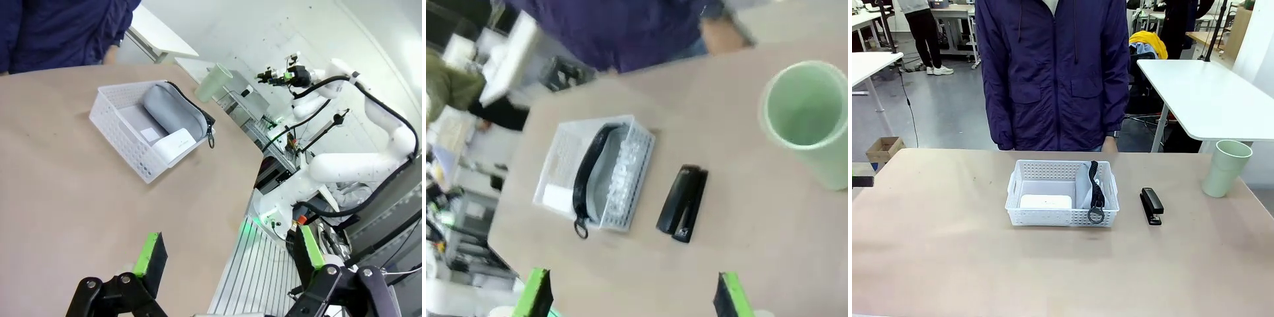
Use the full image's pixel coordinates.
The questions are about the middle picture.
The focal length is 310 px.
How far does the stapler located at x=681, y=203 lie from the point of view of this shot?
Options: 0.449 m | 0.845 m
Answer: 0.449 m
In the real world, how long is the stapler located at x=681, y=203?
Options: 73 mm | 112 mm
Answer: 112 mm
